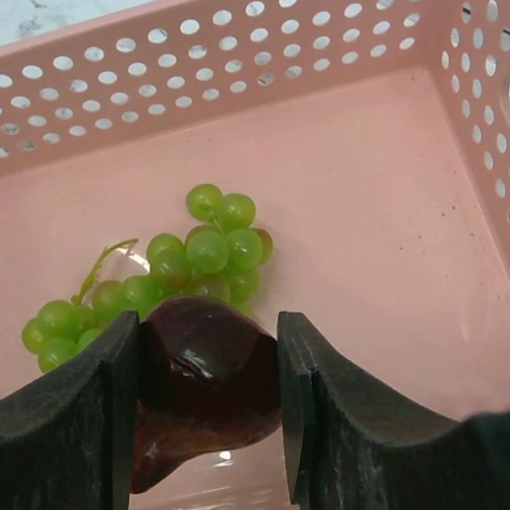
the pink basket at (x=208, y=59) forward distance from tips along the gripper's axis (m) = 0.148
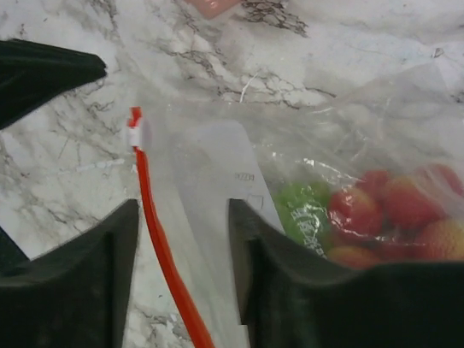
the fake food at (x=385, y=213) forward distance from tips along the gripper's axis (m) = 0.055
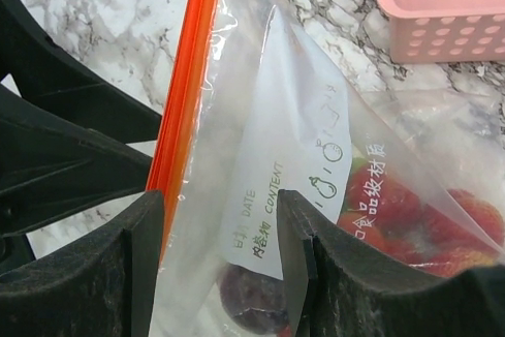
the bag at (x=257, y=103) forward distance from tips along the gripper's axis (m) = 0.047
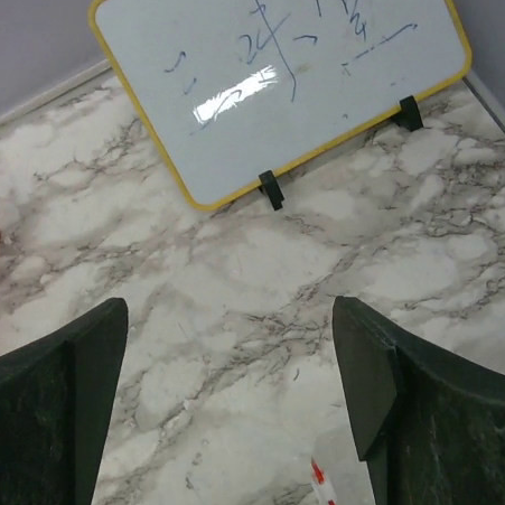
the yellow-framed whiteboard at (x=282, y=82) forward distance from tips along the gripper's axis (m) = 0.289
